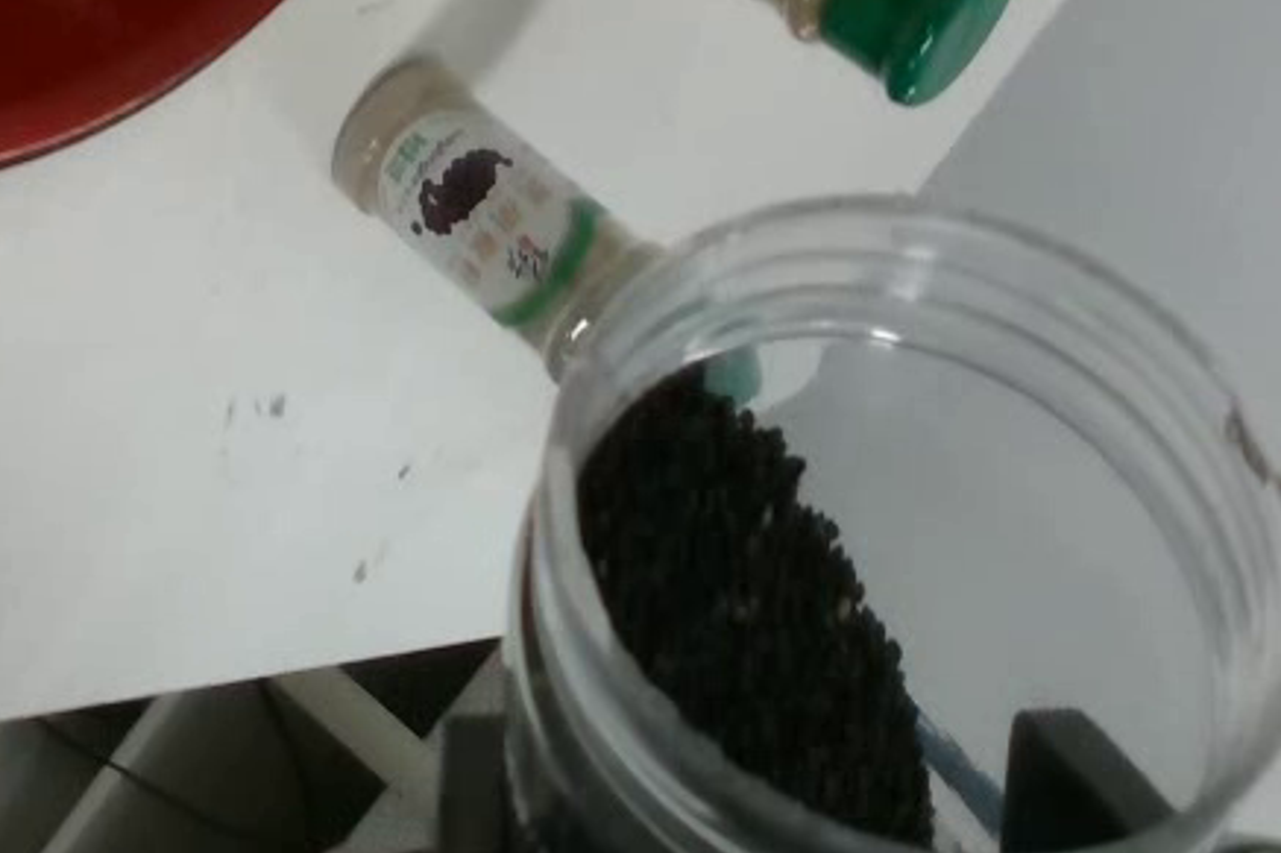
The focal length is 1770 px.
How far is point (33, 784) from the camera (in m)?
1.634
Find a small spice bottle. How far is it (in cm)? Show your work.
Location: (423, 159)
Edges: (436, 264), (534, 151)
Size in pixels = √((534 − 436)² + (264 − 151)²) = 150 px
Real size ≈ 3.3 cm
Depth = focal length × real size / size in pixels = 1770 × 3.3 / 150 = 38.9 cm
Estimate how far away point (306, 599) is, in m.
0.574
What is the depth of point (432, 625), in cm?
68.7
